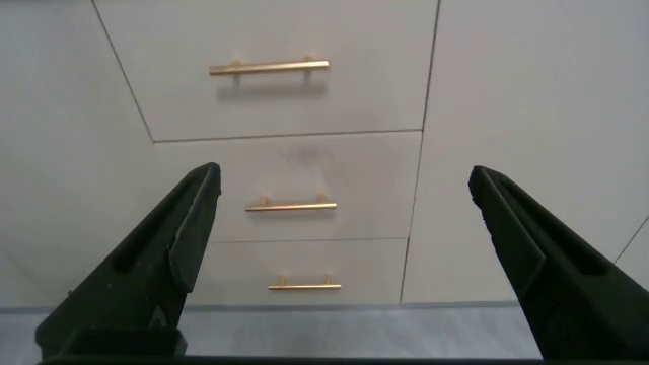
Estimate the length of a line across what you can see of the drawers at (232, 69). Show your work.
True size ≈ 37.4 cm
Endpoints: (126, 69), (426, 69)
Size in the image = 426 − 126 = 300 px
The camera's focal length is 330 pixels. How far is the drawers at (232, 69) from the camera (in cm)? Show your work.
Distance = focal length × true size ÷ size in the image = 330 × 37.4 ÷ 300 = 41.1 cm
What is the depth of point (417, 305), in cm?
79.0
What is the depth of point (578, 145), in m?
0.45
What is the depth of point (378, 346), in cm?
73.4
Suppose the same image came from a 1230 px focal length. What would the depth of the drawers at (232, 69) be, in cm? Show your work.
Distance = focal length × true size ÷ size in the image = 1230 × 37.4 ÷ 300 = 153.3 cm
